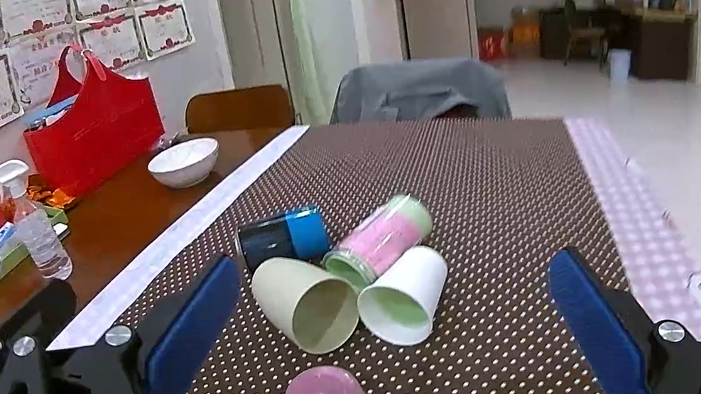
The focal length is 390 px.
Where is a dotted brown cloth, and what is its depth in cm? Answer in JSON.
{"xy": [486, 384], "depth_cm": 28.3}
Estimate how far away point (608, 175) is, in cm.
56.5
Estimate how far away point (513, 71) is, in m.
4.155
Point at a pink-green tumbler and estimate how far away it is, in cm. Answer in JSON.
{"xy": [384, 235], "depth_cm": 41.3}
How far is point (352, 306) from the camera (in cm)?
36.1
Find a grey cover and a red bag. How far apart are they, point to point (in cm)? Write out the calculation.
Grey cover: at (419, 91), depth ≈ 112.4 cm
Red bag: at (93, 126), depth ≈ 79.0 cm
Offset across the image ≈ 86.8 cm
Depth offset = 112.4 - 79.0 = 33.4 cm
Distance = sqrt(offset across the image^2 + depth offset^2) = sqrt(86.8^2 + 33.4^2) = 93.0 cm
